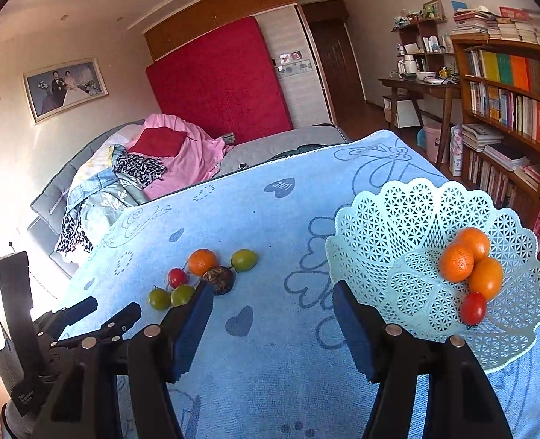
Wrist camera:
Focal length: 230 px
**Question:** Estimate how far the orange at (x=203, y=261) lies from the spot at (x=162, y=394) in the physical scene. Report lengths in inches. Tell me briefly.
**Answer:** Just about 9.7 inches.

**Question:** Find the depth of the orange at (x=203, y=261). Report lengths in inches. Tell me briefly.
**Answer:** It's roughly 11.2 inches from the lens.

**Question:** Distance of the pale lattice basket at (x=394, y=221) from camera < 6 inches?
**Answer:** no

